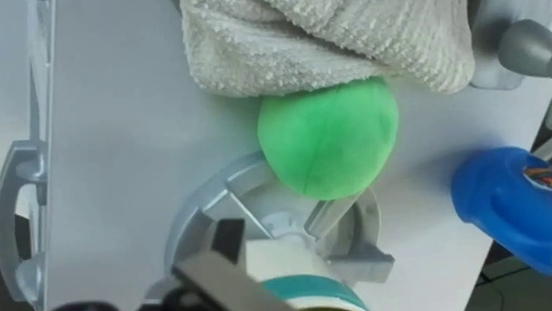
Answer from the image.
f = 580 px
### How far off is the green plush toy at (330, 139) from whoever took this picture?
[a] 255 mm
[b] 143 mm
[a] 255 mm

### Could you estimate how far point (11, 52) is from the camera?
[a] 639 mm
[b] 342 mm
[a] 639 mm

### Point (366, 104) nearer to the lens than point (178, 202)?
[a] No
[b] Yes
[b] Yes

